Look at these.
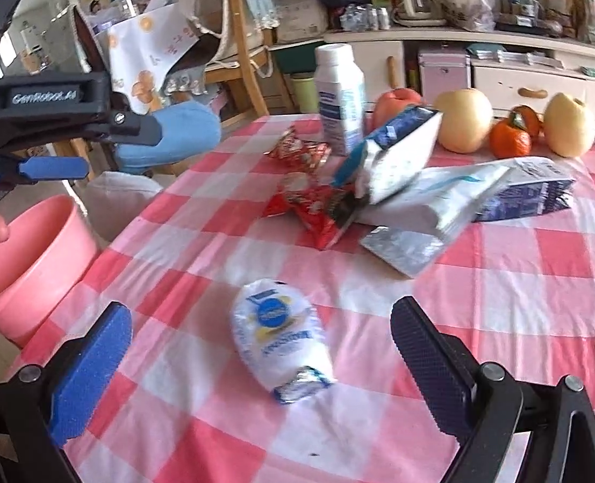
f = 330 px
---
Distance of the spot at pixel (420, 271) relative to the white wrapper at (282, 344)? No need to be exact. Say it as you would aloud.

twelve centimetres

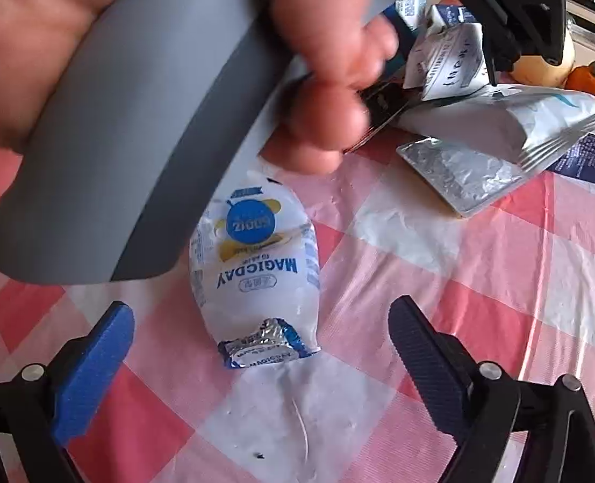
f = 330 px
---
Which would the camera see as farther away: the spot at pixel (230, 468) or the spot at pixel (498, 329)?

the spot at pixel (498, 329)

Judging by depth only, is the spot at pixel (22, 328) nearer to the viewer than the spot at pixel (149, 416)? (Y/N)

N

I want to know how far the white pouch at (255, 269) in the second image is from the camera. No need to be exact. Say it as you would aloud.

thirteen centimetres

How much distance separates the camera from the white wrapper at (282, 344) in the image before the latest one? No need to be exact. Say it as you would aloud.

twenty centimetres

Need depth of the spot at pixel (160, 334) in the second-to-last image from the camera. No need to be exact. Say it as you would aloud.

twenty-four centimetres

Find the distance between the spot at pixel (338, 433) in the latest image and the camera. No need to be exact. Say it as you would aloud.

eleven centimetres

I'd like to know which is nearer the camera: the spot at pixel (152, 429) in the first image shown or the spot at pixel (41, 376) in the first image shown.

the spot at pixel (41, 376) in the first image shown

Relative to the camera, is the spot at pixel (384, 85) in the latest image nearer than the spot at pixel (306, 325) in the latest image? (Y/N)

N

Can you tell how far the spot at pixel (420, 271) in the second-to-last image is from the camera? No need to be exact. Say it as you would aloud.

twenty-four centimetres

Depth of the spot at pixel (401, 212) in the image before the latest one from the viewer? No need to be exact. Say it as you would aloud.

twenty-three centimetres

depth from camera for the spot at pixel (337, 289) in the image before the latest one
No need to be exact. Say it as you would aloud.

twenty-five centimetres

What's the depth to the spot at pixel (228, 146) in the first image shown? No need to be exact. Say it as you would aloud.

forty-nine centimetres

